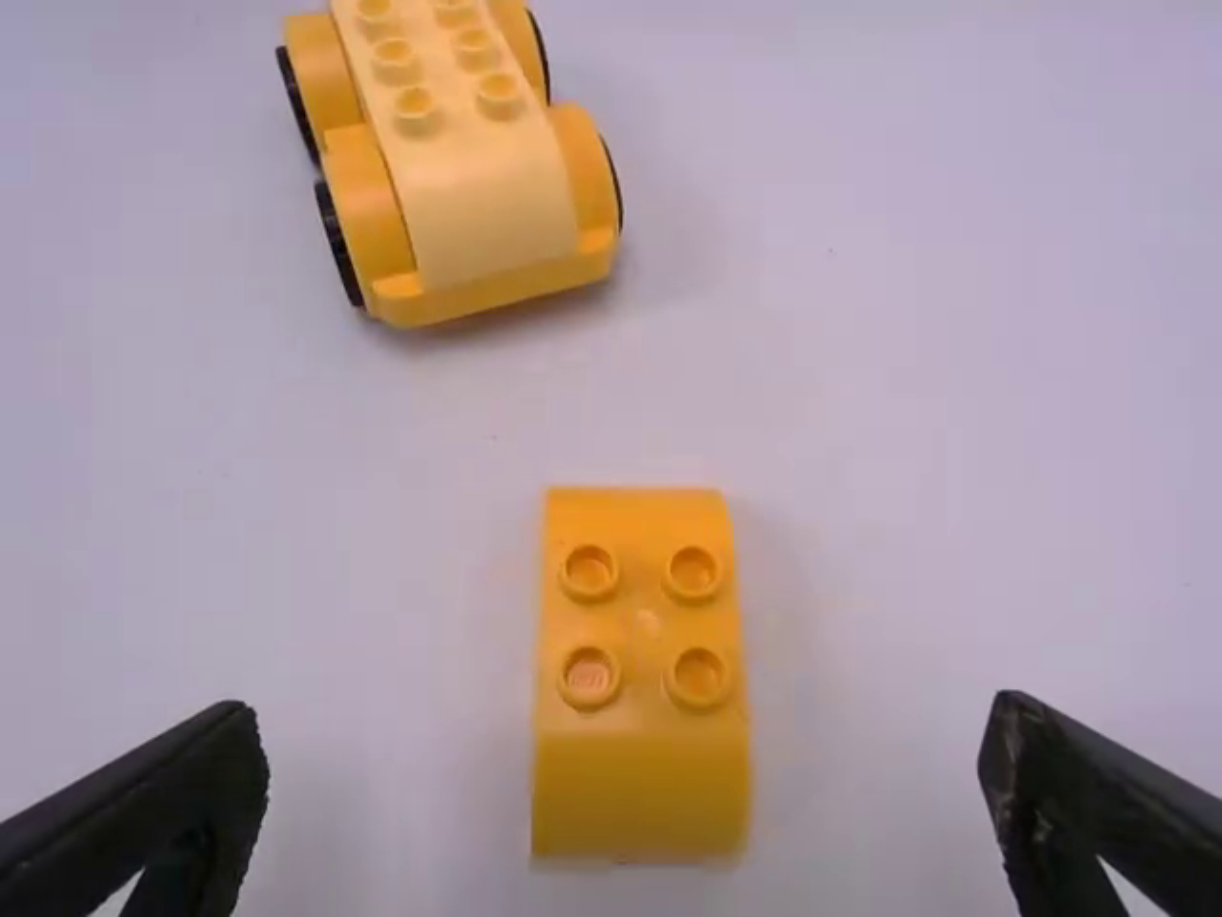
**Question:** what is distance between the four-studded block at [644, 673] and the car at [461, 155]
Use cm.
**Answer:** It's about 9.8 cm.

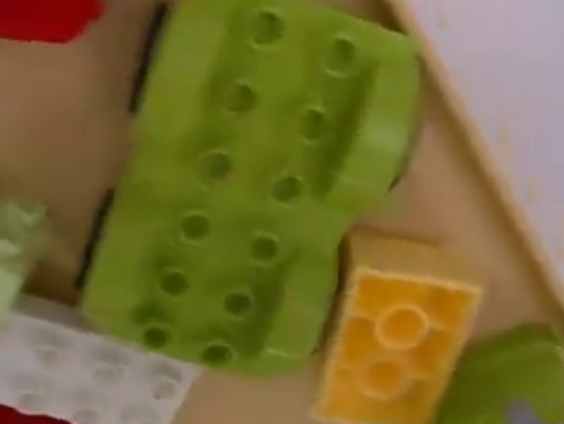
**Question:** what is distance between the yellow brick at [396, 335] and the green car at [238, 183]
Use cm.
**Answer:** It's about 5.8 cm.

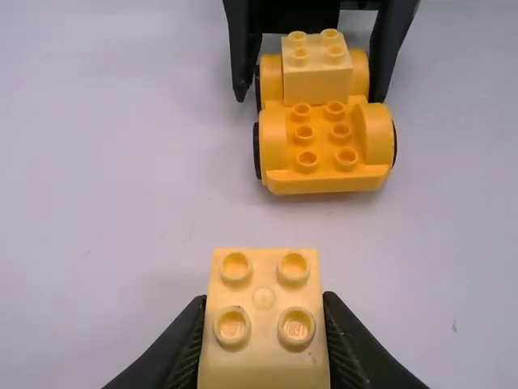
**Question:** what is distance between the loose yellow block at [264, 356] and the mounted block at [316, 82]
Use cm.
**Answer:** It's about 11.5 cm.

